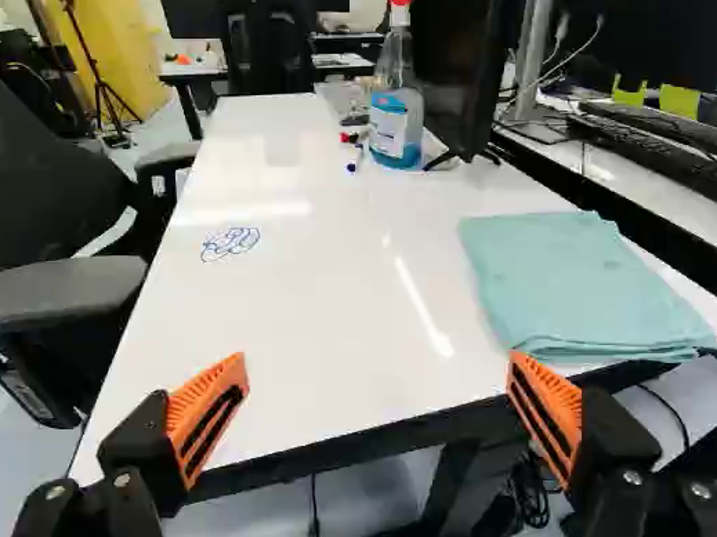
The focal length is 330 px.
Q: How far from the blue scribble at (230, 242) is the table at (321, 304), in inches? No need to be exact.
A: 7 in.
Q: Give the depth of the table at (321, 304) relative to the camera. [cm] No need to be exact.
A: 34 cm.
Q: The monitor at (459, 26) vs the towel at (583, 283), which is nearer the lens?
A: The towel.
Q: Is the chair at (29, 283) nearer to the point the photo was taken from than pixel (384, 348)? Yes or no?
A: No.
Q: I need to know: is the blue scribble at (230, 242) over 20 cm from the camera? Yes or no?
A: Yes.
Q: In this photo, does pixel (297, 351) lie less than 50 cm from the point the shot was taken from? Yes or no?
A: Yes.
